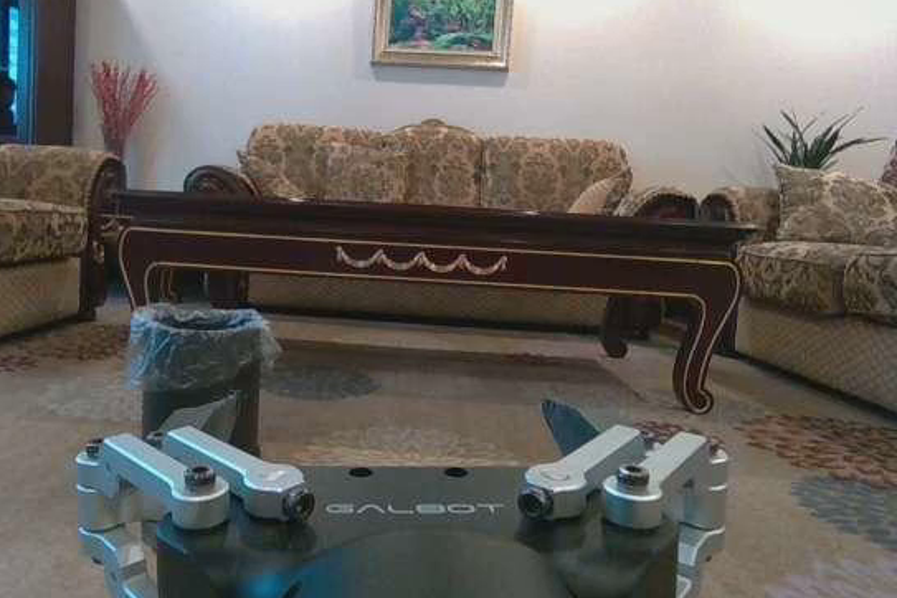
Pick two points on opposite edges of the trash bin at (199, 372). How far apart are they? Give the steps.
Actual size ≈ 23.4 cm
Edges: (128, 361), (258, 382)
Size in pixels = √((258 − 128)² + (382 − 361)²) = 132 px
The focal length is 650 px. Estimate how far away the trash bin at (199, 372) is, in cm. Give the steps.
Distance = focal length × actual size ÷ size in pixels = 650 × 23.4 ÷ 132 = 115.2 cm
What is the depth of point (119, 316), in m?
2.64
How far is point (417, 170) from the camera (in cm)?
350.0
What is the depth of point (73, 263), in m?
2.37
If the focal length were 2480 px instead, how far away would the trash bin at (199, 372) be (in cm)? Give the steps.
Distance = focal length × actual size ÷ size in pixels = 2480 × 23.4 ÷ 132 = 439.6 cm
